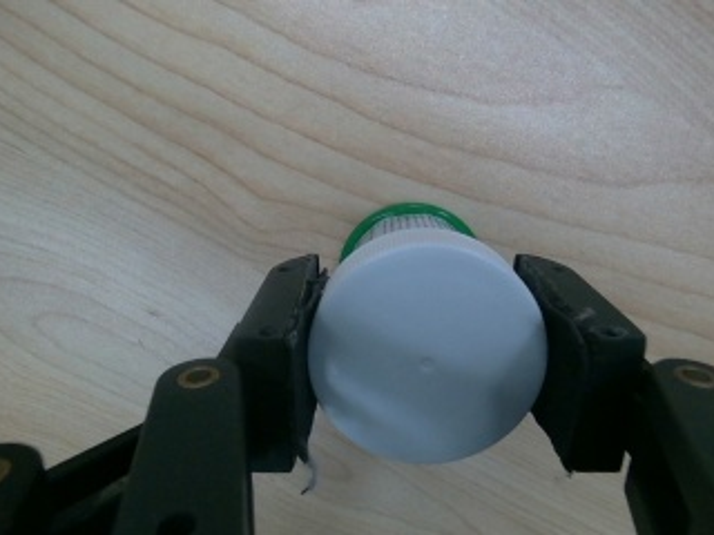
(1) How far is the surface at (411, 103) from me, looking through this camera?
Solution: 120 mm.
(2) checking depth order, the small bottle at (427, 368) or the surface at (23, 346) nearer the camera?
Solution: The small bottle at (427, 368).
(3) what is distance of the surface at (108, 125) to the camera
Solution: 127 mm.
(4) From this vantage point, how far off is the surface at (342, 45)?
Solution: 118 mm.
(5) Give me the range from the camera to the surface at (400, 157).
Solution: 124 mm.
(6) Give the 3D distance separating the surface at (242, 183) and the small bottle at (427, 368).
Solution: 74 mm.
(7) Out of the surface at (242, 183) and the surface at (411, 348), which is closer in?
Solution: The surface at (411, 348).
